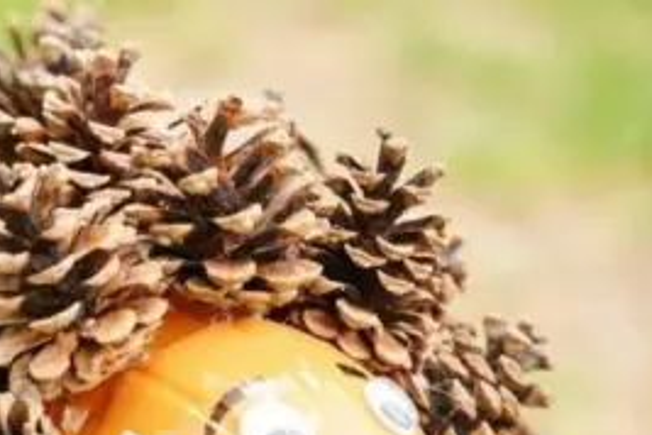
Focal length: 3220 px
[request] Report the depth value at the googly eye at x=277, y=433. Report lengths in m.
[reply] 0.804
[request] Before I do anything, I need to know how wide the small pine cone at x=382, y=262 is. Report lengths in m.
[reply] 0.039
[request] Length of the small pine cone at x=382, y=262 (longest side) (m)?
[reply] 0.062
